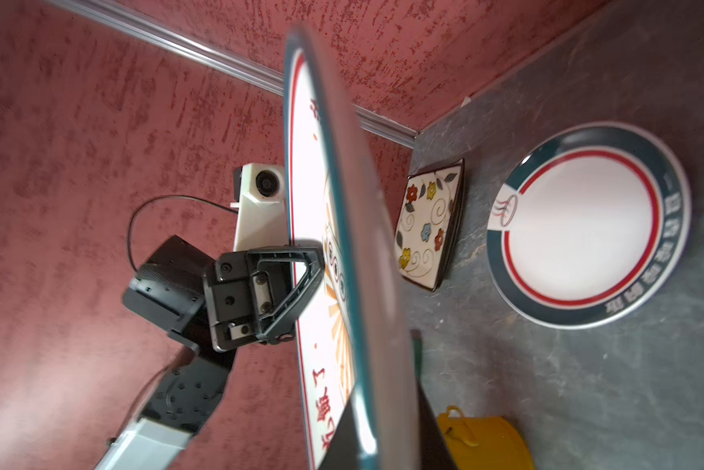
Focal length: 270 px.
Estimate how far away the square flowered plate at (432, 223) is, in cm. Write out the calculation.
Real size ≈ 21.1 cm
Edges: (414, 282), (441, 168)
Size in pixels = √((441 − 414)² + (282 − 168)²) = 117 px
Depth = focal length × real size ÷ size in pixels = 270 × 21.1 ÷ 117 = 48.7 cm
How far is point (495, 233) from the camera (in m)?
0.373
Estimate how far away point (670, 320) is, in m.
0.214
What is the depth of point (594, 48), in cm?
31.7
